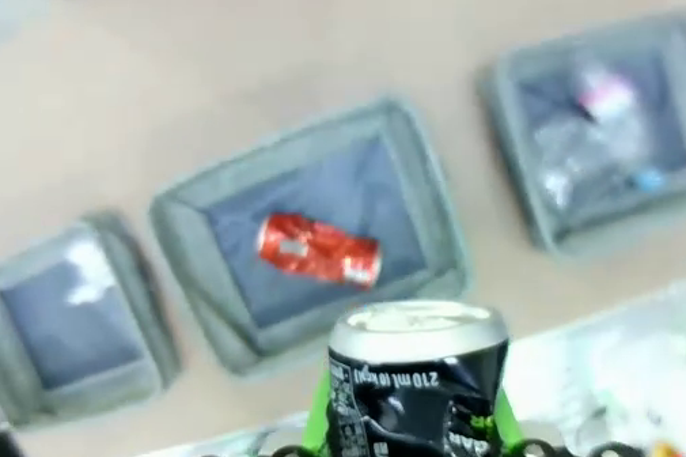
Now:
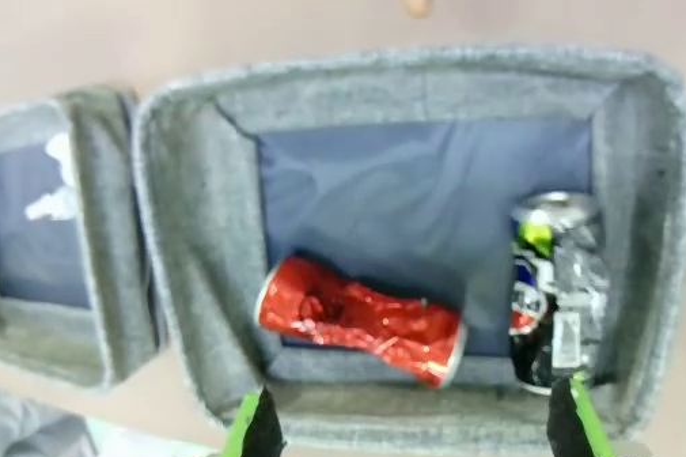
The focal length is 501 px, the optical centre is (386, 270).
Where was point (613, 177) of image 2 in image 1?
[403, 158]
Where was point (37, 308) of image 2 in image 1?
[78, 385]
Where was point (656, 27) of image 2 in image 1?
[400, 69]
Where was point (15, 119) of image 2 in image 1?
[40, 249]
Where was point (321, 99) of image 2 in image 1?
[235, 177]
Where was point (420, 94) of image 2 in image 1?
[287, 155]
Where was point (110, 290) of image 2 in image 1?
[145, 329]
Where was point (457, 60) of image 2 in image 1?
[296, 133]
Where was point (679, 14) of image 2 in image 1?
[411, 55]
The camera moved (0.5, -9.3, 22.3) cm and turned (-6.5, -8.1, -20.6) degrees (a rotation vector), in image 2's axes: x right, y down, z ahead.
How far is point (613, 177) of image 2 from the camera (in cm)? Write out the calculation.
Same point in image 1: (403, 158)
Lens distortion: too large to triangulate
Depth by eye ≈ 27.3 cm
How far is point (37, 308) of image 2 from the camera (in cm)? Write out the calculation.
Same point in image 1: (78, 385)
Lens distortion: too large to triangulate
Depth by eye ≈ 42.0 cm
